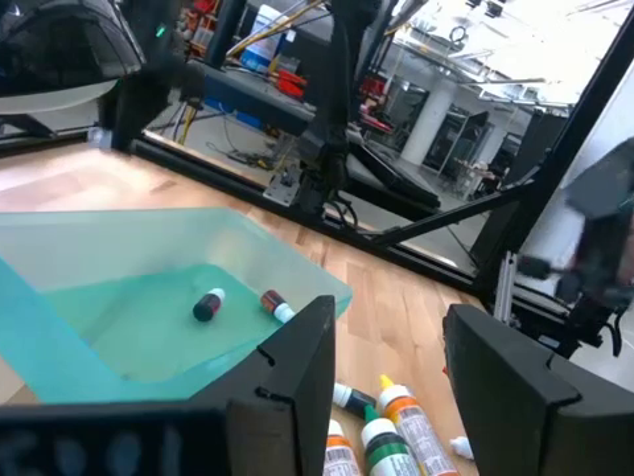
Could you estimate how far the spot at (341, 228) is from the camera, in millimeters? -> Roughly 714 mm from the viewpoint.
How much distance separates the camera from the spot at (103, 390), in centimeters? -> 23.4 cm.
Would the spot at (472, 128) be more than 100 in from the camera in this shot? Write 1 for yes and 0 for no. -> 1
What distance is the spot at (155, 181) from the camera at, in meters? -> Roughly 0.633 m.
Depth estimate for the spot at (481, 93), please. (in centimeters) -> 427.6 cm, roughly.
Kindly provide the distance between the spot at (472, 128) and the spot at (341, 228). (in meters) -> About 3.921 m.
